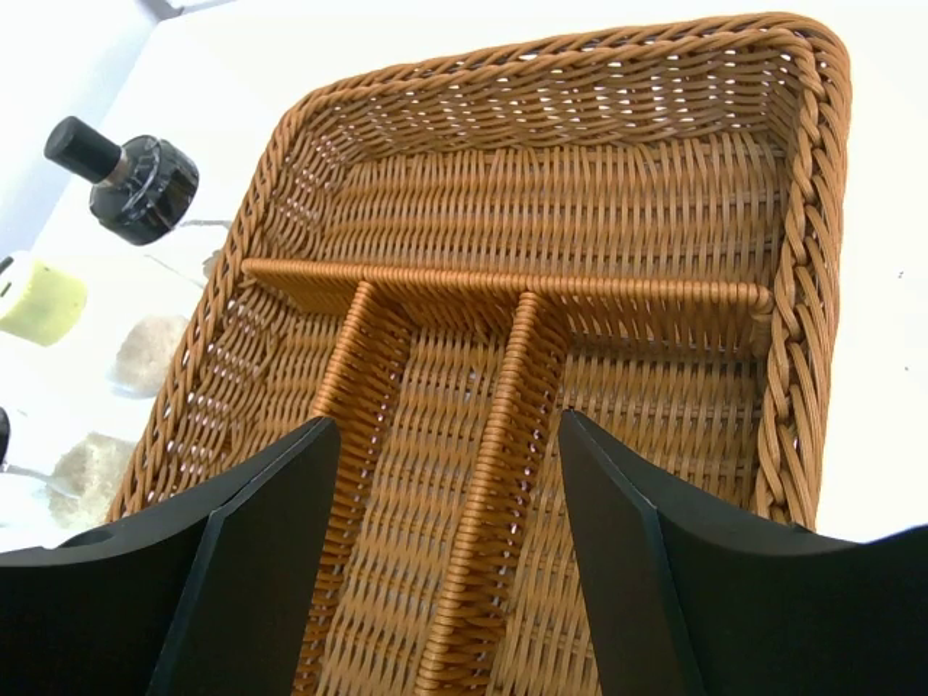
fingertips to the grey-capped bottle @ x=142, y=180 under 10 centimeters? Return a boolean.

false

